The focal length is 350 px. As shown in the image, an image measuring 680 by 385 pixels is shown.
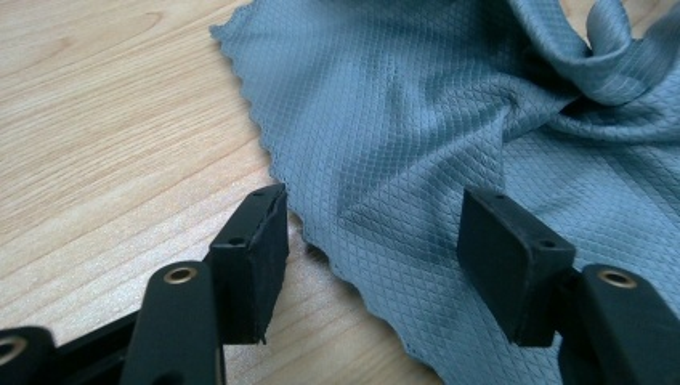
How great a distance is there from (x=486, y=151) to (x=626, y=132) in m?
0.05

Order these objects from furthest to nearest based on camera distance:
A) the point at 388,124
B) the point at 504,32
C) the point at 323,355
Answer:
1. the point at 504,32
2. the point at 388,124
3. the point at 323,355

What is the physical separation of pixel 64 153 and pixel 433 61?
14.6 centimetres

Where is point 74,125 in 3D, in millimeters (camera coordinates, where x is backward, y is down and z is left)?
(-134, -26, 103)

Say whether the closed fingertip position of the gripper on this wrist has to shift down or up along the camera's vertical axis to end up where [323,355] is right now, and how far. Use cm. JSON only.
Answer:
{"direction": "down", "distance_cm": 3.6}

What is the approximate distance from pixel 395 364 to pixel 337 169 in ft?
0.19

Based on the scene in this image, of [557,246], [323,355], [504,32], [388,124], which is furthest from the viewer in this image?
[504,32]

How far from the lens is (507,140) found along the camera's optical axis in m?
0.12

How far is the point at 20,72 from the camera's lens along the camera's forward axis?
5.86 inches

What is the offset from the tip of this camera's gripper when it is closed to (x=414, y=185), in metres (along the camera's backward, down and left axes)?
(0.016, -0.010, -0.011)

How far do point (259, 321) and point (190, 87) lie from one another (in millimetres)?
112

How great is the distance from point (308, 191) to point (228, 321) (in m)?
0.04

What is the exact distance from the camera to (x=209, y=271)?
0.214 feet

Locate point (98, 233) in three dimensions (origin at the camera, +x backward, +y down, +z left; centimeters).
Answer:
(-11.1, 1.3, 7.8)

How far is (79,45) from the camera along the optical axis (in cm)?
15.8

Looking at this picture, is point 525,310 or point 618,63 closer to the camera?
point 525,310

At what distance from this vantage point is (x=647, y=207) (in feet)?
0.33

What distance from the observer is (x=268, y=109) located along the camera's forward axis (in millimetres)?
126

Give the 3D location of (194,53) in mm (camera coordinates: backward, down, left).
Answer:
(-156, -63, 66)

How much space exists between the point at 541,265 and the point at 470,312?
0.087ft

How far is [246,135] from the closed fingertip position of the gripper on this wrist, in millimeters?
56

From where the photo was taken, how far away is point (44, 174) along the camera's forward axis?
0.12m

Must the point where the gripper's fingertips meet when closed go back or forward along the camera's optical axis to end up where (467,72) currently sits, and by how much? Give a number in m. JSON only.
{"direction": "forward", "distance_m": 0.022}

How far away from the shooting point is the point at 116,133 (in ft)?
0.43

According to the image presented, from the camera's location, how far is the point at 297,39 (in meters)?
0.15

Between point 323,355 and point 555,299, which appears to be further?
point 323,355

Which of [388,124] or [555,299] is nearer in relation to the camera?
[555,299]
